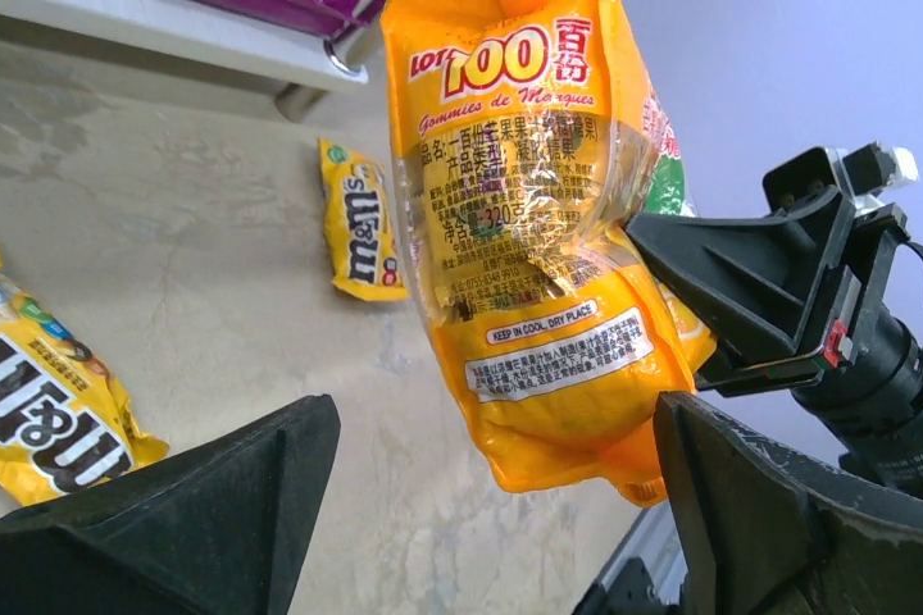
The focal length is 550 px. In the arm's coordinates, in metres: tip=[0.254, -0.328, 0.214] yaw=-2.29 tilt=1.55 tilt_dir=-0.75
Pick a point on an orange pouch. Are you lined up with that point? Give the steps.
Orange pouch: at (527, 118)
Going straight down, the gripper lands at: (497, 405)
Error right in the image ≈ -0.030 m, after correcting for the viewing angle (in raw pixels, the point is right of the landing spot)
Error up in the image ≈ 0.066 m
Image right, in the arm's axes = (cos(yaw), sin(yaw)) = (cos(-2.29), sin(-2.29)) = (-0.659, -0.752)
Image up, in the arm's axes = (-sin(yaw), cos(yaw)) = (0.752, -0.659)
Move = error right × image right + error up × image up = -0.030 × (-0.659, -0.752) + 0.066 × (0.752, -0.659) = (0.069, -0.021) m
Target = tip + move = (0.254, -0.328) + (0.069, -0.021) = (0.323, -0.349) m
Length of the move = √(0.069² + (-0.021)²) = 0.072 m
Lined up (within 0.02 m)? 0.072 ≥ 0.02, so no
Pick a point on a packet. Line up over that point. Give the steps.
Packet: at (360, 240)
Going straight down, the gripper lands at: (497, 405)
Error right in the image ≈ 0.034 m, after correcting for the viewing angle (in raw pixels, the point is left of the landing spot)
Error up in the image ≈ 0.216 m
Image right, in the arm's axes = (cos(yaw), sin(yaw)) = (cos(-2.29), sin(-2.29)) = (-0.659, -0.752)
Image up, in the arm's axes = (-sin(yaw), cos(yaw)) = (0.752, -0.659)
Move = error right × image right + error up × image up = 0.034 × (-0.659, -0.752) + 0.216 × (0.752, -0.659) = (0.140, -0.168) m
Target = tip + move = (0.254, -0.328) + (0.140, -0.168) = (0.394, -0.496) m
Length of the move = √(0.140² + (-0.168)²) = 0.219 m
Lined up before moving (within 0.02 m)? 0.219 ≥ 0.02, so no
